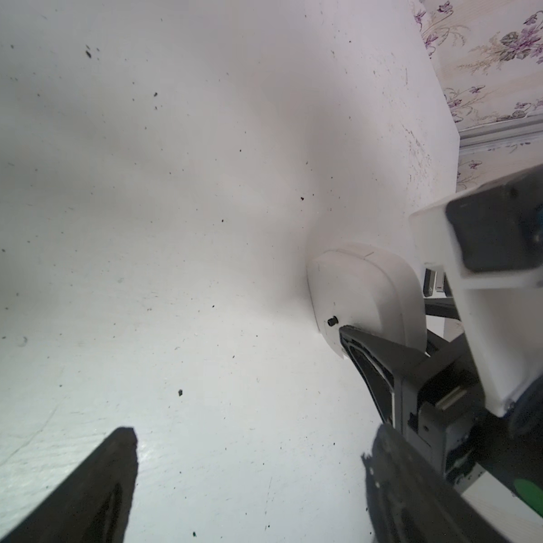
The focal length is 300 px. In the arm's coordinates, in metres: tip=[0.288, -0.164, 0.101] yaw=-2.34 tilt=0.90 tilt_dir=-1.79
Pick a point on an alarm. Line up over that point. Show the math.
Alarm: pixel (367, 291)
Going straight down, the gripper lands at: (127, 367)
Error right in the image ≈ 0.124 m
Error up in the image ≈ 0.031 m
Image right, in the arm's axes = (cos(yaw), sin(yaw)) = (cos(-2.34), sin(-2.34)) = (-0.696, -0.718)
Image up, in the arm's axes = (-sin(yaw), cos(yaw)) = (0.718, -0.696)
Move = error right · image right + error up · image up = 0.124 · (-0.696, -0.718) + 0.031 · (0.718, -0.696) = (-0.064, -0.111) m
Target = tip + move = (0.288, -0.164) + (-0.064, -0.111) = (0.224, -0.275) m
Distance to move = √((-0.064)² + (-0.111)²) = 0.128 m
Lined up already (within 0.02 m)? 0.128 ≥ 0.02, so no
